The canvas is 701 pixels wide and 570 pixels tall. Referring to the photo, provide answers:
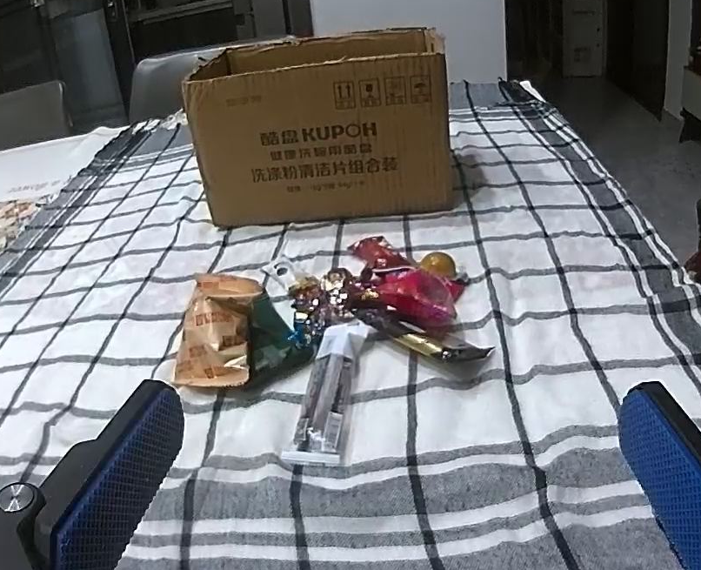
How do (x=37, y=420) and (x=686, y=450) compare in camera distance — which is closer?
(x=686, y=450)

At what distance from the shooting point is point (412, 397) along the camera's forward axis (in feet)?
1.02

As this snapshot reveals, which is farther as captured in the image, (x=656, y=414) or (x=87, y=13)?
(x=87, y=13)

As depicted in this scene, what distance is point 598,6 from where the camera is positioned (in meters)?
2.94

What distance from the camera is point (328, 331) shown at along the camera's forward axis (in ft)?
1.18

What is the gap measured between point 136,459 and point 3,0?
89.08 inches

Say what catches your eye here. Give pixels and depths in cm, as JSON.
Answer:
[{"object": "brown cardboard box", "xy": [320, 140], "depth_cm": 45.1}, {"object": "heaped foil-wrapped snacks", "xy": [333, 314], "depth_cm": 37.1}]

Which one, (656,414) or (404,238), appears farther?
(404,238)

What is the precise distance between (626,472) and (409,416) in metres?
0.12

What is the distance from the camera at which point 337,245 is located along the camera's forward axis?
1.528 feet

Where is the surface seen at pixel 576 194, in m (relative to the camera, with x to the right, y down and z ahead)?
(0.218, -0.085, 0.483)

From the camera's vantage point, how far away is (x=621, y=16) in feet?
9.13

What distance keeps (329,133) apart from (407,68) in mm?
88

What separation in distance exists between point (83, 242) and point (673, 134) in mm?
2747

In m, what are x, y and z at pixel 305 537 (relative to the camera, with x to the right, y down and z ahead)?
(-0.024, 0.124, 0.242)

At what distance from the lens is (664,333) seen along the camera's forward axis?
31.2 cm

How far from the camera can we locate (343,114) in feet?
1.43

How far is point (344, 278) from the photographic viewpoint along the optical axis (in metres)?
0.39
